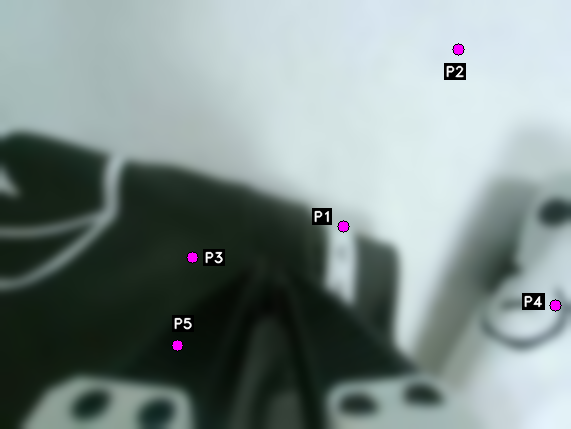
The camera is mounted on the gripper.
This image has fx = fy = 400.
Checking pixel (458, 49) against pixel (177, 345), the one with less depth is pixel (177, 345).
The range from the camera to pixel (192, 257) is 14 centimetres.
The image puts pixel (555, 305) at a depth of 13 centimetres.
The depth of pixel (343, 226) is 15 centimetres.
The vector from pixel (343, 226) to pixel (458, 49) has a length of 8 centimetres.
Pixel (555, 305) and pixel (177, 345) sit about 12 centimetres from each other.
